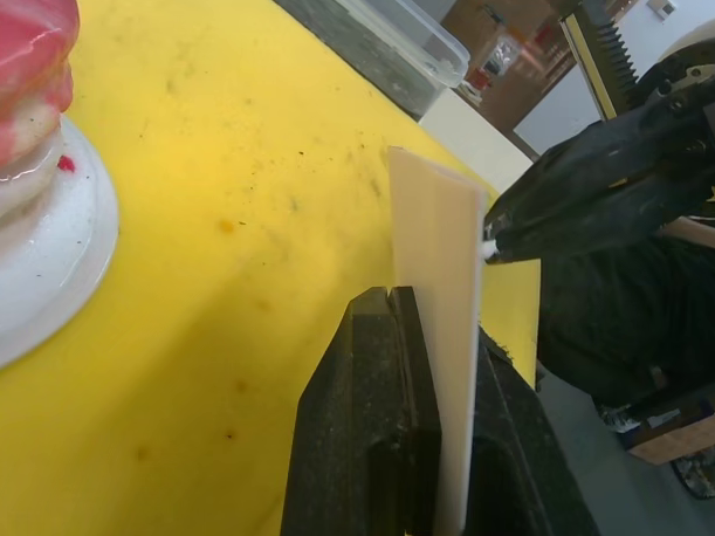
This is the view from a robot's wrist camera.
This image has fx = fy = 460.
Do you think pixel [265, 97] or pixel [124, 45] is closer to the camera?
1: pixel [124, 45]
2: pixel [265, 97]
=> 1
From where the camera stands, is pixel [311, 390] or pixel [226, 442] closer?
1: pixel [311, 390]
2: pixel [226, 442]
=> 1
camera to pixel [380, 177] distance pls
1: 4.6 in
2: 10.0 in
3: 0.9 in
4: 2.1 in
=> 2
